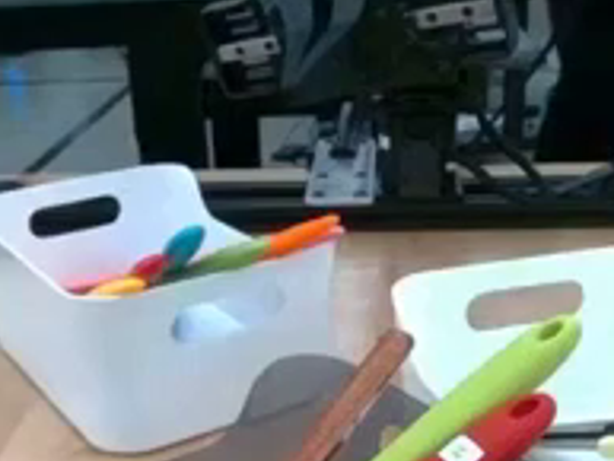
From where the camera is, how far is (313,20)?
576 mm

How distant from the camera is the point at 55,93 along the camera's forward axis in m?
5.054

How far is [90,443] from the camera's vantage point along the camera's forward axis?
18.75 inches

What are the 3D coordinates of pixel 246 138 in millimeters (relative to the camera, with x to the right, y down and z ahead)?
(-68, -101, 1188)

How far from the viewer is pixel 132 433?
462 mm

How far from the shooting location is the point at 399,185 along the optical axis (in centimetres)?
77.6

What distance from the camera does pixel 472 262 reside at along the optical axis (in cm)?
69.9

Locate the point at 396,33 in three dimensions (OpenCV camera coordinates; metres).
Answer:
(0.047, -0.103, 0.564)

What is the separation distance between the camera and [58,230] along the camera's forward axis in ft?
2.053

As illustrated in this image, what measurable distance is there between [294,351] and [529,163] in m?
0.354

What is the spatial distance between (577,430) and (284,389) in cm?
12.5

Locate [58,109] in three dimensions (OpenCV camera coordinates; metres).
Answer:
(-1.147, -0.547, 4.857)

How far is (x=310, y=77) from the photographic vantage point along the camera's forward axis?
1.780 feet

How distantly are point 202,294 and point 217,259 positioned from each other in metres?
0.019

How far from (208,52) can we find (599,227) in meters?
0.311

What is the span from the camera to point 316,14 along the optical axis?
57.9 cm
